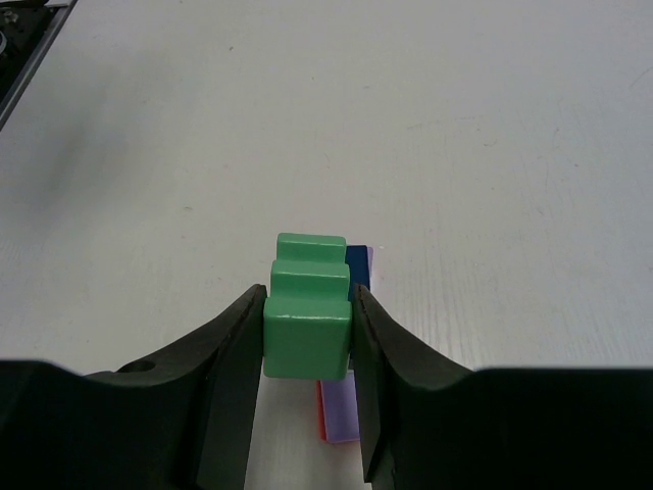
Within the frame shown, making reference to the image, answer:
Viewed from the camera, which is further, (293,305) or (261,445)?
(261,445)

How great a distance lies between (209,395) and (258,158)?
0.911 feet

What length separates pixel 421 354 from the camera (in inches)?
3.37

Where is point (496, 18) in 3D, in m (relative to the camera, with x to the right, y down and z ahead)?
(0.173, -0.236, 0.402)

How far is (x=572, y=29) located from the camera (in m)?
0.385

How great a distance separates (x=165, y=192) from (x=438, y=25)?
12.42 inches

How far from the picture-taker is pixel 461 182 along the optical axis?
30.3 cm

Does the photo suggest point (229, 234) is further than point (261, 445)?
Yes

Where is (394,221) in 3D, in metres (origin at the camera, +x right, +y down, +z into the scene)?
(0.049, -0.022, 0.290)

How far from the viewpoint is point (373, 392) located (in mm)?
83

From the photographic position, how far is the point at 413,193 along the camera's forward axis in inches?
11.85

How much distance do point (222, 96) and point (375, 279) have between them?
234mm

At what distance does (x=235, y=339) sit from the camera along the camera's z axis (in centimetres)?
9.6

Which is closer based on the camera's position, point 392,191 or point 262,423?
point 262,423

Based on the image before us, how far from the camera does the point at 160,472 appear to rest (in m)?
0.061

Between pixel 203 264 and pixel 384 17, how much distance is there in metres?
0.323

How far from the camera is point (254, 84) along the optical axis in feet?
1.244
